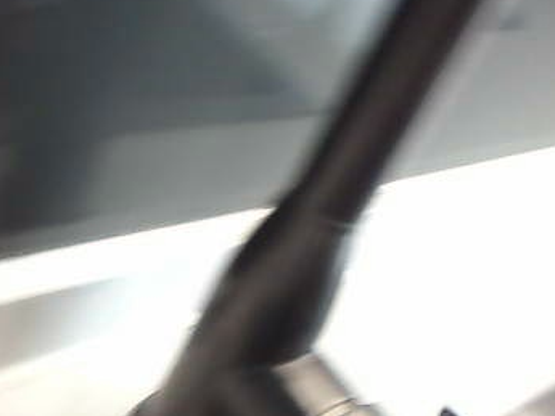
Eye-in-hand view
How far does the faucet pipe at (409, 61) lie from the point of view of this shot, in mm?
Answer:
Roughly 175 millimetres.
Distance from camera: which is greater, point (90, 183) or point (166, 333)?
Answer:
I think point (166, 333).
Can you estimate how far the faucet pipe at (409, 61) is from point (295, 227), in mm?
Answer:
The distance is about 59 millimetres.
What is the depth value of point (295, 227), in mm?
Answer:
209 millimetres from the camera.
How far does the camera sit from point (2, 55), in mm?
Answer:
About 203 millimetres.
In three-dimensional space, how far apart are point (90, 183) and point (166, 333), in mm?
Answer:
Best guess: 98 millimetres.
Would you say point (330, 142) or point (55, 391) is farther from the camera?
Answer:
That would be point (55, 391).
